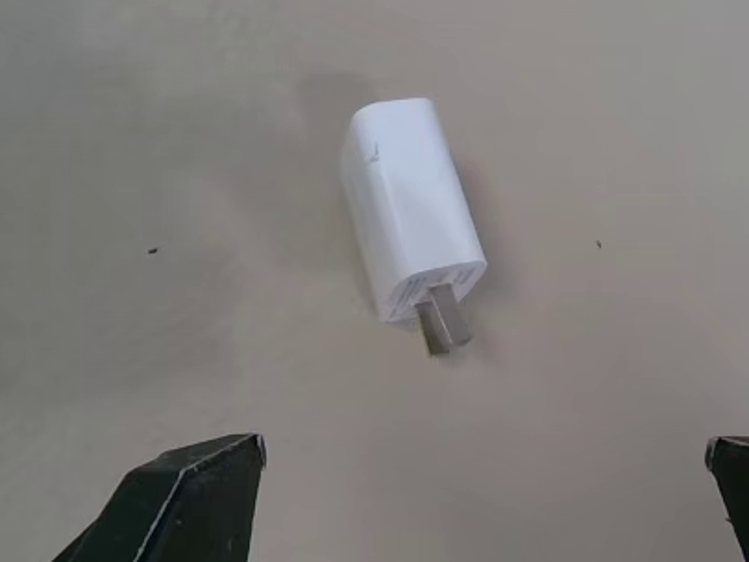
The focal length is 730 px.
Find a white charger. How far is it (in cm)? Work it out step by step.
Position in the image: (407, 202)
Opposite edges: (377, 104), (450, 349)
Span in the image = sqrt((450 - 377)**2 + (349 - 104)**2) = 256 px
Actual span ~ 6.9 cm
Distance from the camera = focal length * actual span / span in the image = 730 * 6.9 / 256 = 19.7 cm
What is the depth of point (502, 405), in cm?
21.8
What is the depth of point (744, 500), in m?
0.094
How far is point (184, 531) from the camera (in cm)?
7.2
